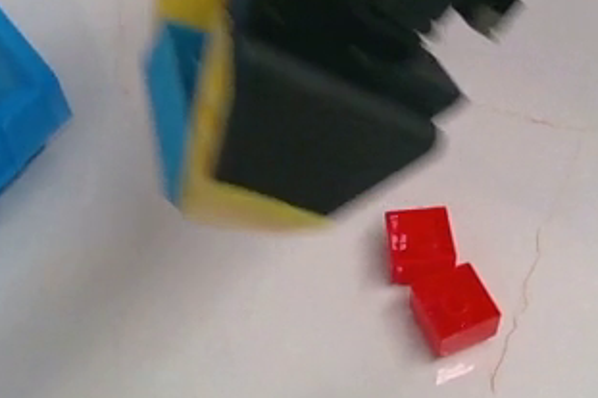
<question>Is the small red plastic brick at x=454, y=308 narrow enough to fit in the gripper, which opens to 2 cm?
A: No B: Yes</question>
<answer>A</answer>
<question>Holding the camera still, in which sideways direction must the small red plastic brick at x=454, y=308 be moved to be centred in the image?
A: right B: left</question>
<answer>B</answer>
